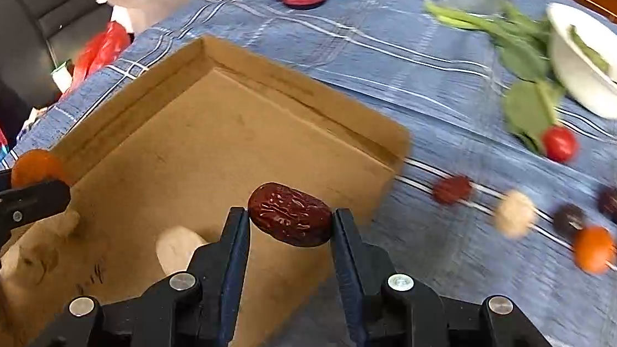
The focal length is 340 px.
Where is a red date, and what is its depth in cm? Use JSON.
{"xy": [284, 212], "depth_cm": 11.5}
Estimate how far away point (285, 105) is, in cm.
26.8
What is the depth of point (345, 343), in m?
0.16
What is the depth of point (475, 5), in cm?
31.8
